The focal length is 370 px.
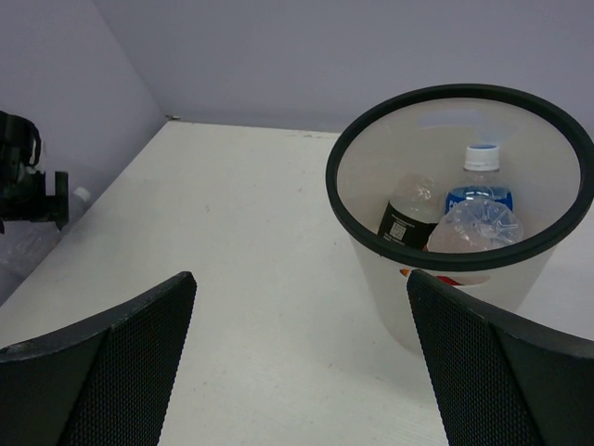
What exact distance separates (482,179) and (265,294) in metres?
0.33

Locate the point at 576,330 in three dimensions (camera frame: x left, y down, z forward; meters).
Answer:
(-0.307, 0.114, 0.406)

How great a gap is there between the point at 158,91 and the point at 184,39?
0.698 feet

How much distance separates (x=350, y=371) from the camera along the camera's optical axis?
44.4cm

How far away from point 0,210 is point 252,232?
41.6 centimetres

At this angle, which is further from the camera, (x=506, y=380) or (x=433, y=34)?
(x=433, y=34)

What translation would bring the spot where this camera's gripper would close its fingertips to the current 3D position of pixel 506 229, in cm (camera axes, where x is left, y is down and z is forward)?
(-14.7, -1.7, 11.2)

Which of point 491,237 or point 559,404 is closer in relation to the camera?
point 559,404

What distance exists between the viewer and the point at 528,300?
0.44 metres

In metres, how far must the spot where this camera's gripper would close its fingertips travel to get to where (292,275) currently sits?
0.41

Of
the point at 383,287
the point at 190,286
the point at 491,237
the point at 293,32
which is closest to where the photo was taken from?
the point at 190,286

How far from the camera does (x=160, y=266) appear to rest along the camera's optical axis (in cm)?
63.4

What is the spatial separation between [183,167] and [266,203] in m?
0.26

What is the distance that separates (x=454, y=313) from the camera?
104 mm

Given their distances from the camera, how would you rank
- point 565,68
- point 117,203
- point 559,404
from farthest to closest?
point 117,203, point 565,68, point 559,404

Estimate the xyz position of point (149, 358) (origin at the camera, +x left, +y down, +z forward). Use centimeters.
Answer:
(4.5, 3.8, 10.6)

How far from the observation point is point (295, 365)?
0.47m

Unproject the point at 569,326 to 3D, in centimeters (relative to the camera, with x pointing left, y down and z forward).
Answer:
(-30.1, 11.1, 41.0)

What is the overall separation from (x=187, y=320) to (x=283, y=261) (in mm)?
432

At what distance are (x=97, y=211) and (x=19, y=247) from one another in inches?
6.19

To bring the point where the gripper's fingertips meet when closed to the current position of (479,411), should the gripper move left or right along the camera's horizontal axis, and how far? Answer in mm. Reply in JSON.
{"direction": "right", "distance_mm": 45}

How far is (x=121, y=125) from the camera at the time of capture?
88.0 cm

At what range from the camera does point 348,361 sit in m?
0.45

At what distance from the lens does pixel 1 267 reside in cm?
70.0

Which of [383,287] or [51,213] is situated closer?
[383,287]

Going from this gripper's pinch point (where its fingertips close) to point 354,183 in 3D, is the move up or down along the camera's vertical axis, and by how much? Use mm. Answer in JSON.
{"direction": "up", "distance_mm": 61}

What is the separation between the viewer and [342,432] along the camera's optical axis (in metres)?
0.41
